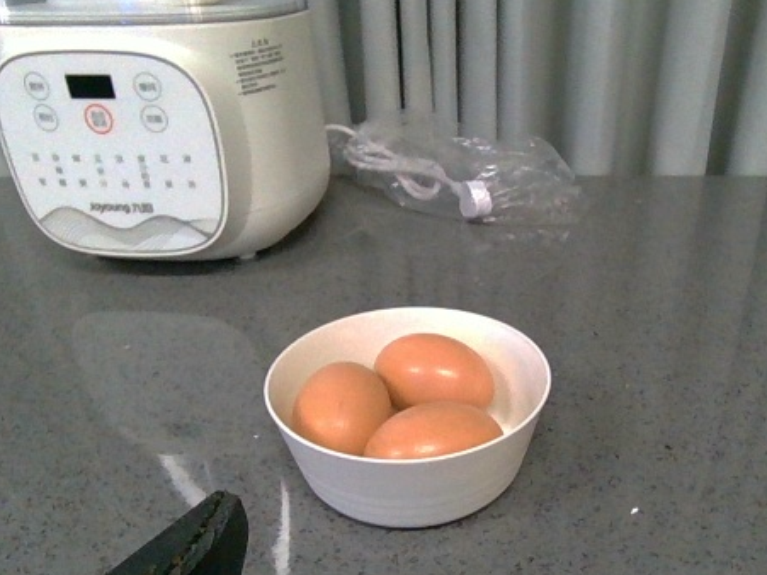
<question>Determine how far the end effector tips are from the bowl @ (409, 494).</question>
<answer>~15.1 centimetres.</answer>
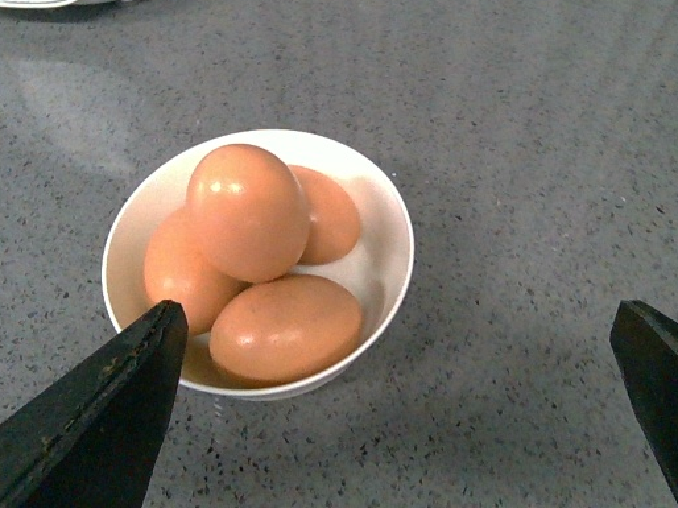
<question>Determine how far the end effector tips are from the white bowl @ (401, 257).</question>
<answer>~10.2 centimetres.</answer>
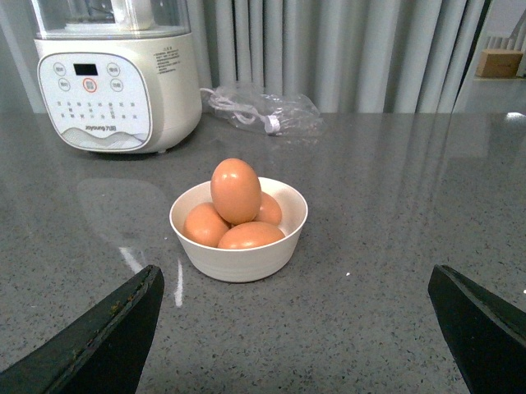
<question>Determine how far the end effector tips are from the white appliance @ (115, 74).</question>
<answer>~41.0 centimetres.</answer>
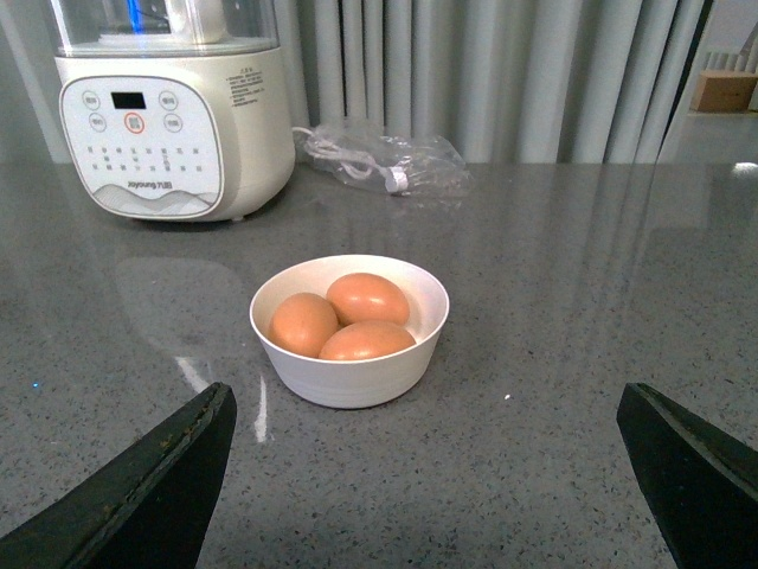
<question>Determine how far the end effector tips are from the white bowl @ (349, 373).</question>
<answer>~14.3 centimetres.</answer>
